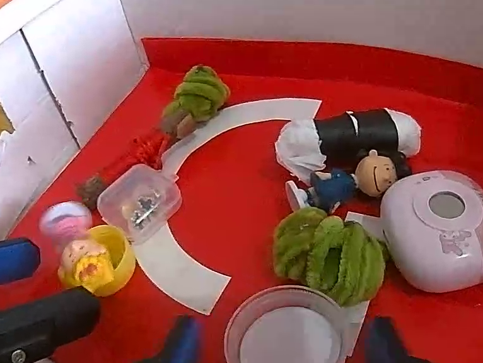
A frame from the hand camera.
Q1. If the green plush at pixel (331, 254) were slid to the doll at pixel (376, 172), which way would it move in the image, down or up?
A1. Up

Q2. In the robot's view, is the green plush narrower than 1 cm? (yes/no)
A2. No

